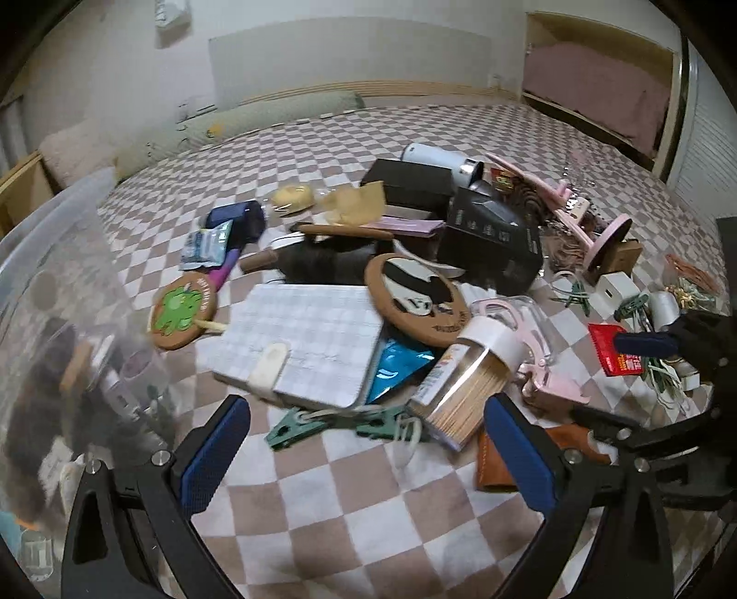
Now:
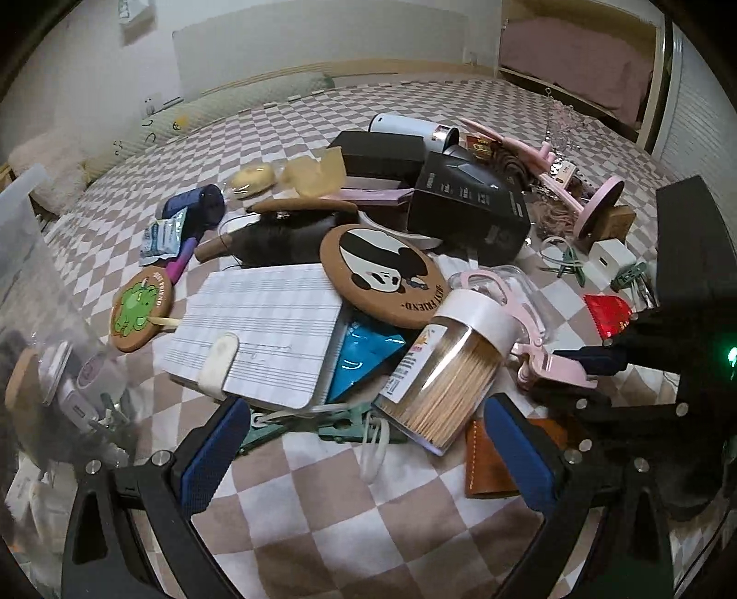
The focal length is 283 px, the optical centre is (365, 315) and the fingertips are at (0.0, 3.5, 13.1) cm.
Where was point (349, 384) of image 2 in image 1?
[385, 390]
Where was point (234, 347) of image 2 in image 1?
[284, 353]
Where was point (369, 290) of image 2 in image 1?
[406, 313]
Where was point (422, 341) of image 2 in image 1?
[448, 357]
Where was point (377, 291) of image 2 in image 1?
[412, 314]
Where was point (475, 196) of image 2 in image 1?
[497, 233]
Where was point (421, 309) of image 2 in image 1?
[448, 331]
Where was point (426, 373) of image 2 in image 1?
[450, 383]
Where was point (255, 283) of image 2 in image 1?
[302, 298]
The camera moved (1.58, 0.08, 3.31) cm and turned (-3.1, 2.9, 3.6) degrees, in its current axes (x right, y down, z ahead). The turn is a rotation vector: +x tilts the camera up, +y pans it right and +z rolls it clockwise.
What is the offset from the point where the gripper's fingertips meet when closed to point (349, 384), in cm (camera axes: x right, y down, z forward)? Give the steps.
Match in image 1: (385, 390)
Lens distortion: small
With the camera's turn undone = (385, 390) rotated by (3.1, -2.9, -3.6) degrees = (375, 373)
Shift in x = 375 − 349 = 26 px
Pixels from centre = 375 − 365 = 10 px
Depth = (focal length × move right − pixels from centre × move ahead) ÷ shift = (283 × 1.58 − 10 × 3.31) ÷ 26 = (447.14 − 33.1) ÷ 26 = 414.04 ÷ 26 = 15.9 cm
Right of the camera = (x − centre x) × depth ÷ focal length = (349 − 365) × 15.9 ÷ 283 = -0.9 cm
Down from the camera = (y − centre y) × depth ÷ focal length = (384 − 315) × 15.9 ÷ 283 = 3.9 cm
From the fingertips = (right, down, depth) − fingertips = (-0.9, 3.9, 15.9) − (0.0, 3.5, 13.1) = (-0.9, 0.4, 2.8) cm
Would the fingertips close on that exact spot? no
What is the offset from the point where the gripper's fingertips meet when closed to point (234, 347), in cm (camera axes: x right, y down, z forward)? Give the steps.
Match in image 1: (284, 353)
Lens distortion: too large to triangulate
Estimated depth ≈ 16.7 cm
Right of the camera ≈ -8.4 cm
Down from the camera ≈ 2.0 cm
From the fingertips = (right, down, depth) − fingertips = (-8.4, 2.0, 16.7) − (0.0, 3.5, 13.1) = (-8.4, -1.5, 3.6) cm
Would the fingertips close on that exact spot? no
